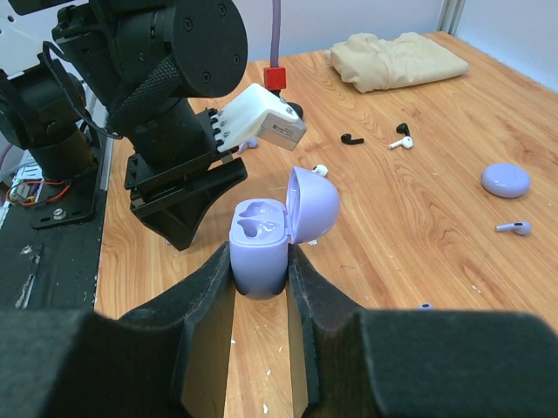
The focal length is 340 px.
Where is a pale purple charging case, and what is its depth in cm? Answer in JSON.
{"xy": [264, 225], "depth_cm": 12.4}
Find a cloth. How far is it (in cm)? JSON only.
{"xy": [370, 63], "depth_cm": 55.7}
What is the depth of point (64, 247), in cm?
37.3
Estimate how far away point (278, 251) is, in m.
0.112
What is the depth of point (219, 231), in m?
0.380
